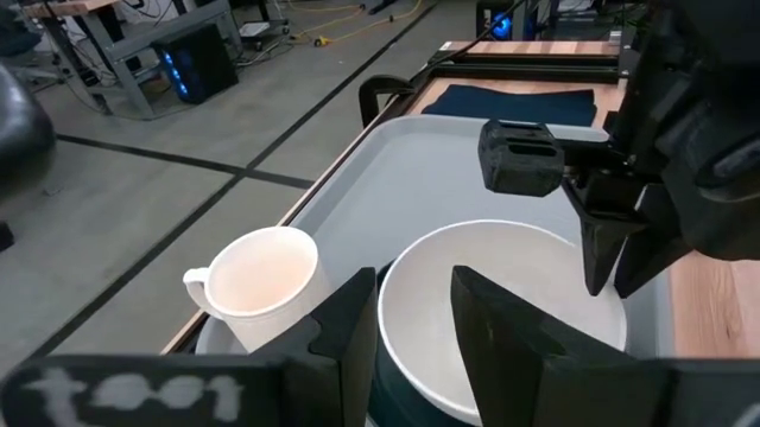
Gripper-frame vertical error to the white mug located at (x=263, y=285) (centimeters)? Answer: 10.2 centimeters down
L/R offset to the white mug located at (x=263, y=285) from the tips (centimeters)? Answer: 10.7 centimeters left
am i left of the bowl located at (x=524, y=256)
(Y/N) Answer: Y
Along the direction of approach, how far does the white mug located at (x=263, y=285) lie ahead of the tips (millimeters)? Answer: ~175 millimeters
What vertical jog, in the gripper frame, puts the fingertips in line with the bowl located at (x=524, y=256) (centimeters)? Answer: 7.1 centimeters down
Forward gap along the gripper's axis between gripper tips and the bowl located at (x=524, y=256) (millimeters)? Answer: ~164 millimeters
